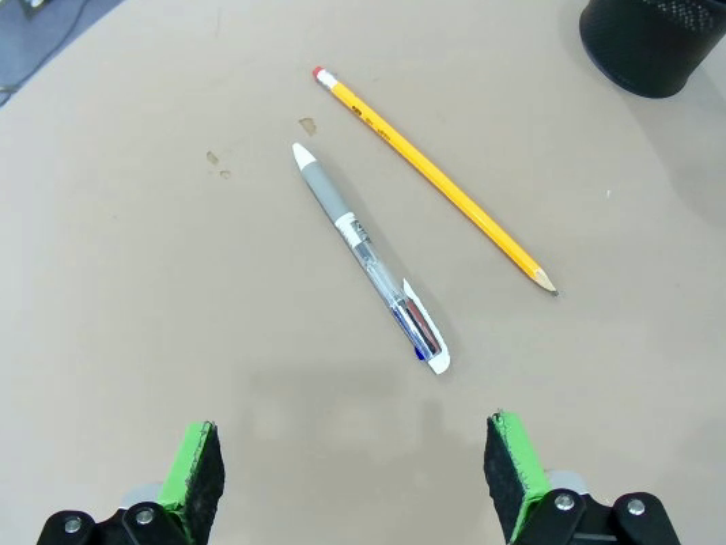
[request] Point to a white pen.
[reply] 370,257
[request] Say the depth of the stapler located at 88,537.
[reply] I'd need a view that shows the stapler, and this one doesn't.
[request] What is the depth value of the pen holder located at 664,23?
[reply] Approx. 0.191 meters
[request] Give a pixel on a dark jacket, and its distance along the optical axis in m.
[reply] I can't answer that: there isn't a dark jacket in the photo.
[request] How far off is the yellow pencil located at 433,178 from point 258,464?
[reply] Approx. 0.174 meters
